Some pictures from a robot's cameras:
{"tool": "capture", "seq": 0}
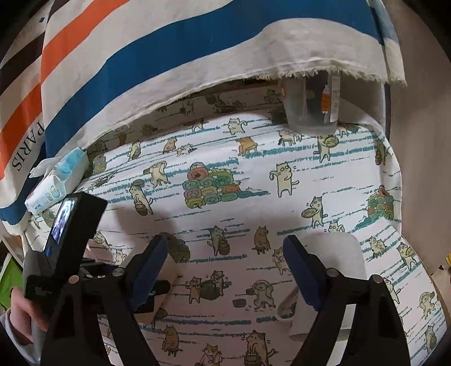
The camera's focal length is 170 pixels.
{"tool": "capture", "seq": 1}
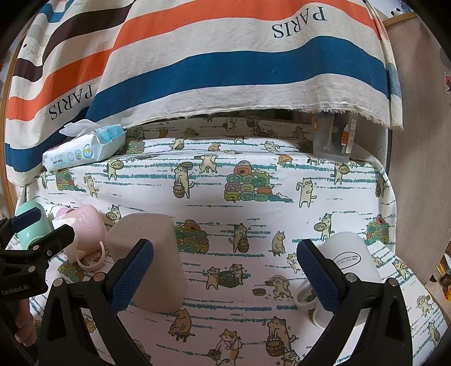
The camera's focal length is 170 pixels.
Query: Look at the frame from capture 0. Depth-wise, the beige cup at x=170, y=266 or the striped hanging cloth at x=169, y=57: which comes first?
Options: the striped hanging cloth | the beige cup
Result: the striped hanging cloth
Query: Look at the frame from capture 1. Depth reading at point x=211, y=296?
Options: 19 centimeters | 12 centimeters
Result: 19 centimeters
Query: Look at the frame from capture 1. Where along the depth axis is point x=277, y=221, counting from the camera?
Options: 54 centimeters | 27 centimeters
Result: 27 centimeters
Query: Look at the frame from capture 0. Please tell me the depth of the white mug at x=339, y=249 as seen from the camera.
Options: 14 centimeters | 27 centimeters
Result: 14 centimeters
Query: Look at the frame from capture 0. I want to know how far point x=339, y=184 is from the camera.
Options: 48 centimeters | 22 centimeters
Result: 22 centimeters
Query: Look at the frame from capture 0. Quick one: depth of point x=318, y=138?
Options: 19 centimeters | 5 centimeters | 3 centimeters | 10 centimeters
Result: 19 centimeters
